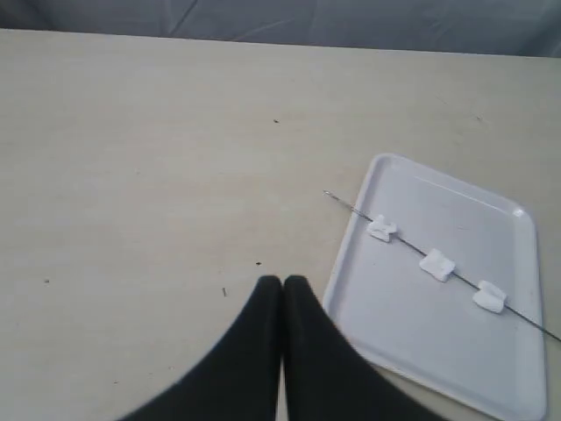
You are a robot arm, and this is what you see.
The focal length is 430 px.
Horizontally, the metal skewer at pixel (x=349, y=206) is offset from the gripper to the right.
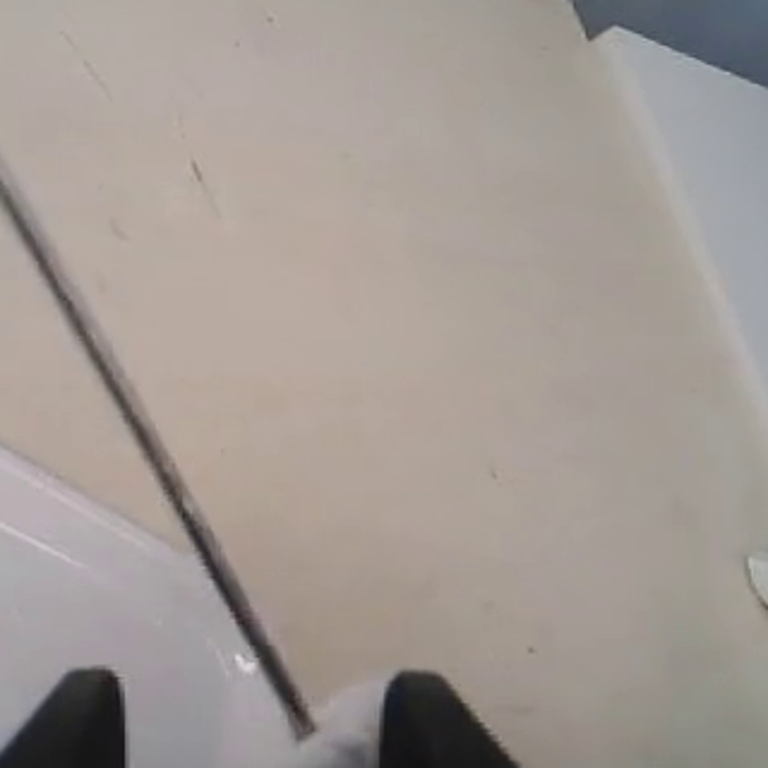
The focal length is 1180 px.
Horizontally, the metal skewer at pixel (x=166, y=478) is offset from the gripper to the left.
